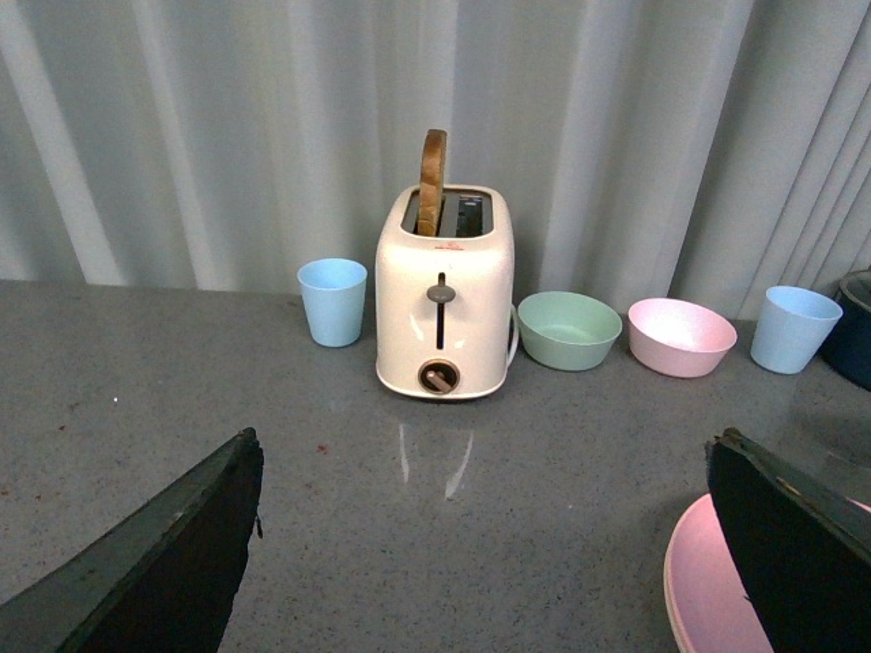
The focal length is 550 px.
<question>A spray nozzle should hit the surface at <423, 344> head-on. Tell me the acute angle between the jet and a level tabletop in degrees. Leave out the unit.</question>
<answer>1</answer>
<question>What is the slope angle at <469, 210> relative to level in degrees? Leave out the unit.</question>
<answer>5</answer>
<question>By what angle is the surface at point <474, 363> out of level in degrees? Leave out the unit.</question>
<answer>88</answer>
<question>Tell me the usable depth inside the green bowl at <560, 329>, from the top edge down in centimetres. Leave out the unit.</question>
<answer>3.8</answer>
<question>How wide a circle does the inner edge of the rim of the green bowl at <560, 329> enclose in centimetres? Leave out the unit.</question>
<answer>11.7</answer>
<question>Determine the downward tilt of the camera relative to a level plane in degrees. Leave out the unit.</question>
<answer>30</answer>
